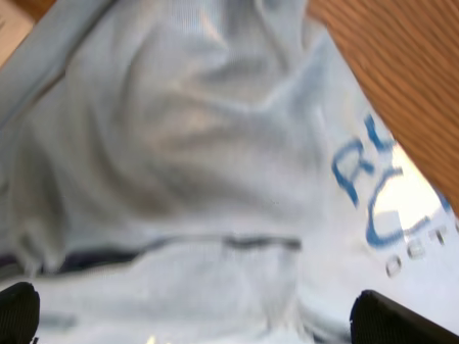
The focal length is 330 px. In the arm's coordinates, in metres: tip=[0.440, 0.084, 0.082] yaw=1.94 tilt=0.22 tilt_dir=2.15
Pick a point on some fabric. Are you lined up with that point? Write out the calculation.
Fabric: at (170, 174)
Going straight down, the gripper lands at: (160, 181)
Gap right in the picture ≈ 0.006 m
Gap up in the picture ≈ 0.004 m
Picture right, in the arm's axes = (cos(yaw), sin(yaw)) = (cos(1.94), sin(1.94)) = (-0.361, 0.933)
Picture up, in the arm's axes = (-sin(yaw), cos(yaw)) = (-0.933, -0.361)
Move = gap right × picture right + gap up × picture up = 0.006 × (-0.361, 0.933) + 0.004 × (-0.933, -0.361) = (-0.006, 0.004) m
New position = tip + move = (0.440, 0.084) + (-0.006, 0.004) = (0.434, 0.088) m
Distance to move = √((-0.006)² + 0.004²) = 0.007 m
Lined up (within 0.02 m)? 0.007 < 0.02, so yes
